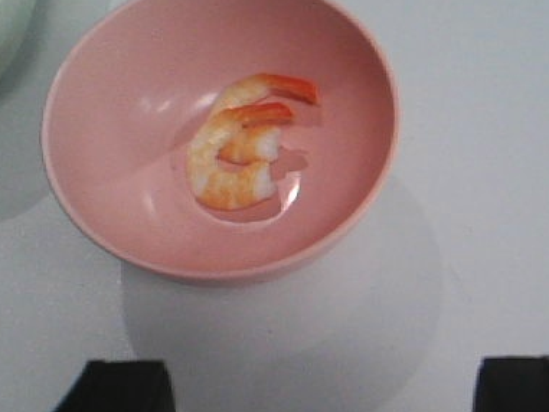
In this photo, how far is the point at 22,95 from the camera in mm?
356

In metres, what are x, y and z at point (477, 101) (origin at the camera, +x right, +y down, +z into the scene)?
(0.098, -0.050, 0.338)

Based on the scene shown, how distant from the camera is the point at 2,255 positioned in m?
0.320

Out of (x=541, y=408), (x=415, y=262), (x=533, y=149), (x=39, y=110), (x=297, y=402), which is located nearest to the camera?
(x=541, y=408)

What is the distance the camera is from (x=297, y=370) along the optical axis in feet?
0.947

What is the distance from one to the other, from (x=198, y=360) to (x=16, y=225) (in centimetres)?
10.6

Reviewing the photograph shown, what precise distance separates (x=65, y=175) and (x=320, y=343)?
12.1 centimetres

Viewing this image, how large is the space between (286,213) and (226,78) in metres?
0.071

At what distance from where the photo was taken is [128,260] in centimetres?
24.6

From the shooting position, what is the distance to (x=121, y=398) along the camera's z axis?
113mm

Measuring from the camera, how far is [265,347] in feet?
0.964

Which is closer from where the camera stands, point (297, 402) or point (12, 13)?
point (297, 402)

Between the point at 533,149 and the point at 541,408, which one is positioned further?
the point at 533,149

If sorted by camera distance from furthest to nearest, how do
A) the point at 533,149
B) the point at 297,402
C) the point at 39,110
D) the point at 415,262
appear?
the point at 39,110
the point at 533,149
the point at 415,262
the point at 297,402

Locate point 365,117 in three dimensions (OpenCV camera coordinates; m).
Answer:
(0.038, -0.037, 0.294)

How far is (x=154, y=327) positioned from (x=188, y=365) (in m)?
0.022

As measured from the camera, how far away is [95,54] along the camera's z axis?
0.294 meters

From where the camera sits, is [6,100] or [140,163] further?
[6,100]

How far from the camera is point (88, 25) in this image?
37.2 centimetres

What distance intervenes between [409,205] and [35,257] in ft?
0.550

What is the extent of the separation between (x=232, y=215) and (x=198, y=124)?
4.7 centimetres

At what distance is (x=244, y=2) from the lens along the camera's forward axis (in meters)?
0.306

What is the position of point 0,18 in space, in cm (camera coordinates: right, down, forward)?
(-11.4, -7.8, 30.6)
